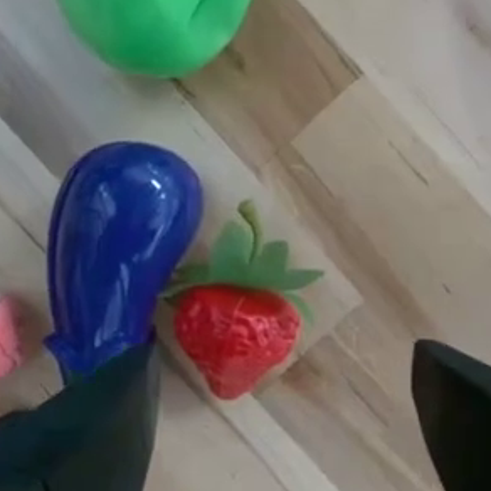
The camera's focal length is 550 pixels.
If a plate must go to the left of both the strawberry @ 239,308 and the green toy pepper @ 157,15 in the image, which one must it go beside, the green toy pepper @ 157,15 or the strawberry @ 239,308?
the green toy pepper

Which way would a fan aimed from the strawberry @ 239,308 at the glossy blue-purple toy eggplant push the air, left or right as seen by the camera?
left

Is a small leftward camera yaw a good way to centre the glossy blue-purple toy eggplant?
yes

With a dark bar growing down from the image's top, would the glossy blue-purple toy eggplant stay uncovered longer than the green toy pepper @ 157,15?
yes

